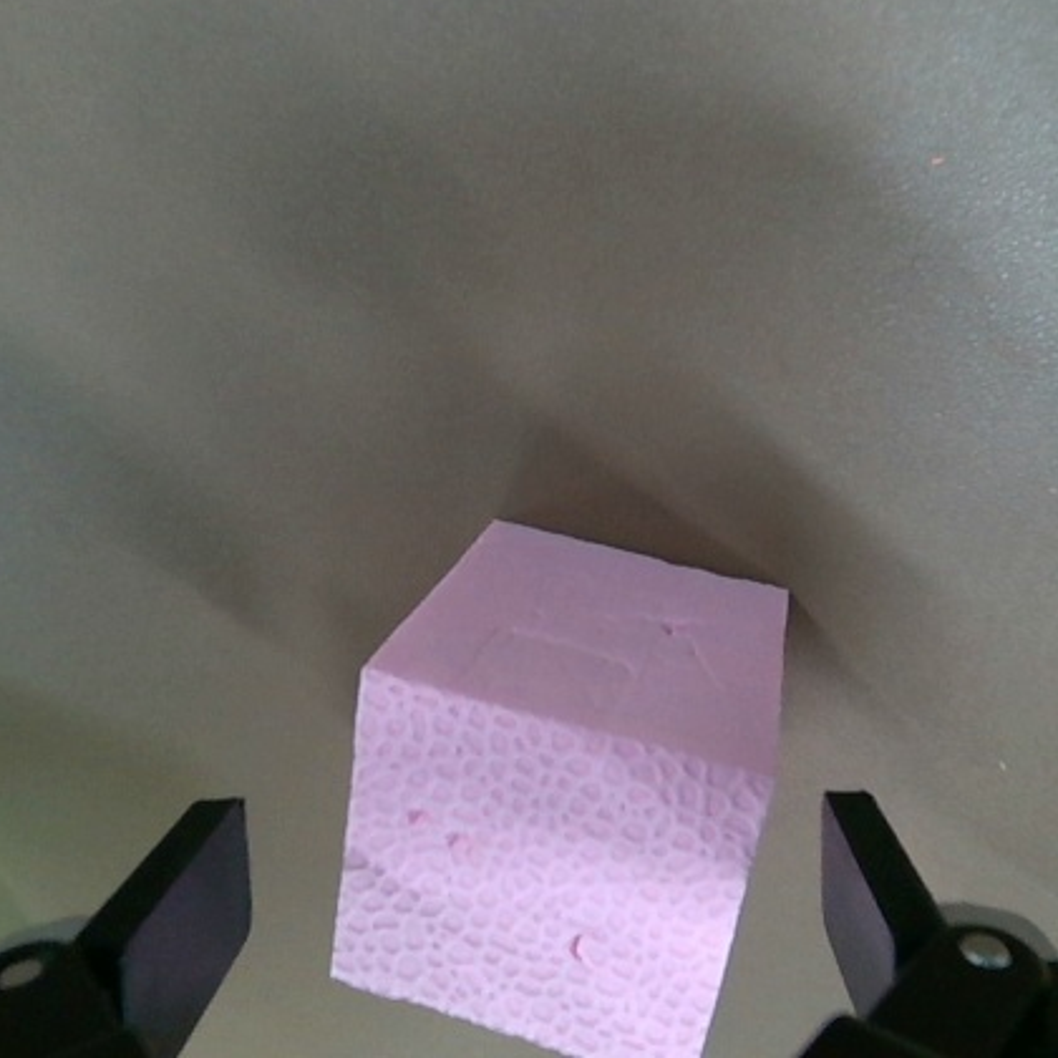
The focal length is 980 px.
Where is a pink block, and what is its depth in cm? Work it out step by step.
Position in the image: (570, 729)
Endpoints: (355, 745), (757, 842)
Size in the image = √((757 − 355)² + (842 − 745)²) = 414 px
Physical size ≈ 5.7 cm
Depth = focal length × physical size ÷ size in the image = 980 × 5.7 ÷ 414 = 13.5 cm
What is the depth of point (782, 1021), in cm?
21.5
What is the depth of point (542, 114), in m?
0.170
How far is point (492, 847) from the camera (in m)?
0.138
